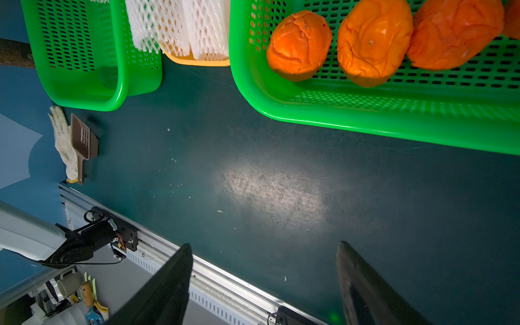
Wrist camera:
Q1. Pushed sideways the short way to the frame's border, which border does the perforated green plastic basket at 457,106 hit, right or left?
Options: right | left
A1. right

Q2. If the bare orange at 455,26 slid sideways at a constant speed, which way, left or right, would get it out of the photo sooner?
Options: right | left
A2. right

